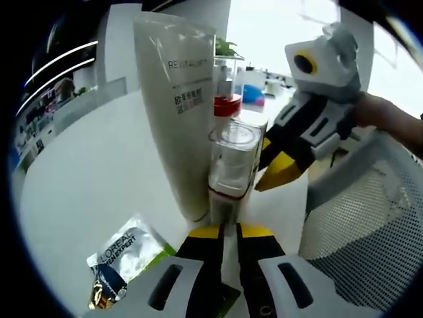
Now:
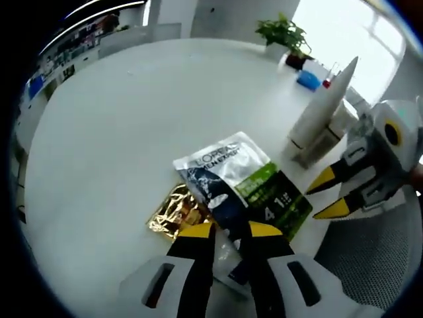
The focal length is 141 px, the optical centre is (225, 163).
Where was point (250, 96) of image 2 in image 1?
hidden
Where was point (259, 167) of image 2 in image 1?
[153, 256]
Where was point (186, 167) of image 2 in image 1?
[96, 263]
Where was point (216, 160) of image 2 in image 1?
[114, 255]
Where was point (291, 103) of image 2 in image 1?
hidden
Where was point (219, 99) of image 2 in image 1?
[124, 174]
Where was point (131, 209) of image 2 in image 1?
out of view
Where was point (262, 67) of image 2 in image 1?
hidden
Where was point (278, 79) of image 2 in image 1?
hidden
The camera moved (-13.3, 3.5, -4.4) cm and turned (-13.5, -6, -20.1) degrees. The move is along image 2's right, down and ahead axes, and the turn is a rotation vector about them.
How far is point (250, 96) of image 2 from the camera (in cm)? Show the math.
Same point in image 1: hidden, so can't triangulate
Depth by eye ≈ 29.0 cm
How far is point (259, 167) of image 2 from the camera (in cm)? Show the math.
Same point in image 1: (153, 256)
Lens distortion: too large to triangulate
Depth by eye ≈ 18.2 cm
